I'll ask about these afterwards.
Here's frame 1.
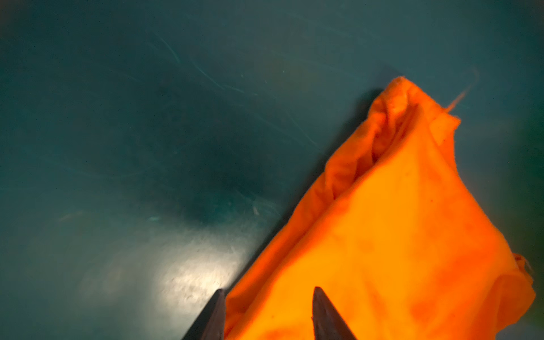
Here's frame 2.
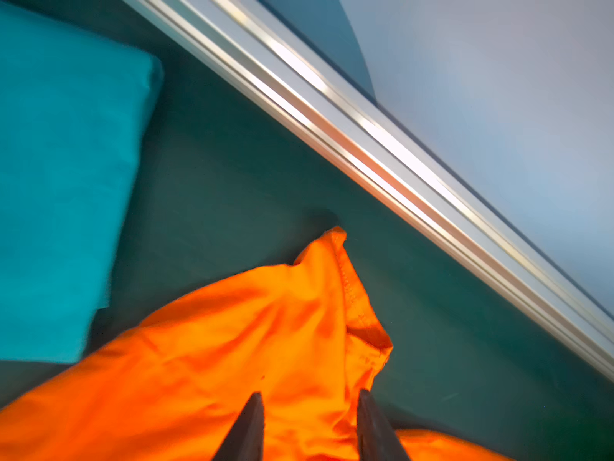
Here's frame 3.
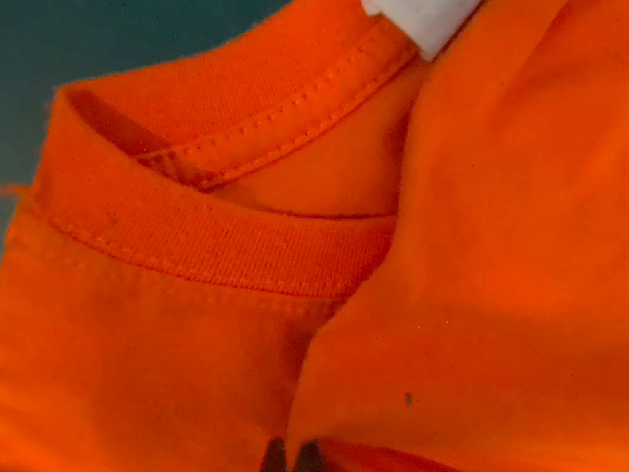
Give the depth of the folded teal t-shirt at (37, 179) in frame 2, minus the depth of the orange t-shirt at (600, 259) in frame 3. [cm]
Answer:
4.7cm
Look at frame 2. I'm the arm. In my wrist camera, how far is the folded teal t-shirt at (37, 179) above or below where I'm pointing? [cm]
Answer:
4.8cm up
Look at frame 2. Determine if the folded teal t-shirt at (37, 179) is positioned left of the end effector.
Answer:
Yes
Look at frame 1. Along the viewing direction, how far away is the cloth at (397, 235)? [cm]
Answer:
15.2cm
